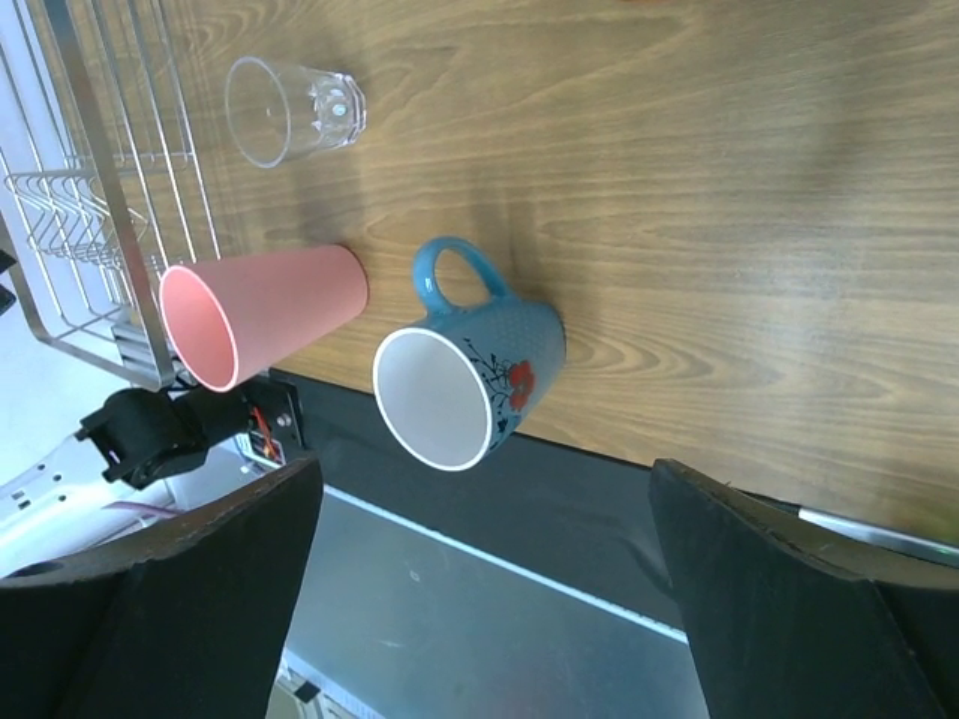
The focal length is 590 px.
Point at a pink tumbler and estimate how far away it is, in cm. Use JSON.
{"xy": [237, 313], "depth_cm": 36.1}
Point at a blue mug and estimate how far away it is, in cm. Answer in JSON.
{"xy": [484, 393], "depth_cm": 28.2}
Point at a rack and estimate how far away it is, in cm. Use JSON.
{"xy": [108, 201], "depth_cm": 42.7}
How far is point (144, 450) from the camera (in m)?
0.520
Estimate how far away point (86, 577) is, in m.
0.063
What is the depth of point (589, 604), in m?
0.441
